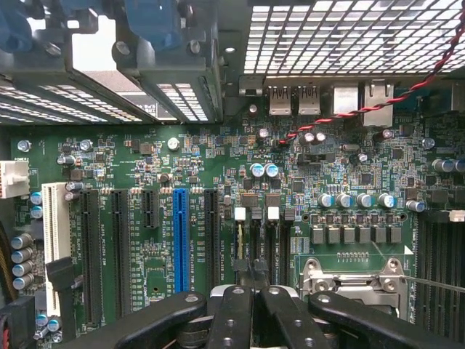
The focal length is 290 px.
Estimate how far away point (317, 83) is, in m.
0.165
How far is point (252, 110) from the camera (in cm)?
17.9
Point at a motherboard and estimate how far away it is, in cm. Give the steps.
Position in the image: (160, 210)
Opposite edges: (16, 229), (419, 213)
Apparent span = √((419 − 16)² + (229 − 213)²) = 403 px
Real span ≈ 27.5 cm
Distance = focal length × real span ÷ apparent span = 290 × 27.5 ÷ 403 = 19.8 cm
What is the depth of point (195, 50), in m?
0.081
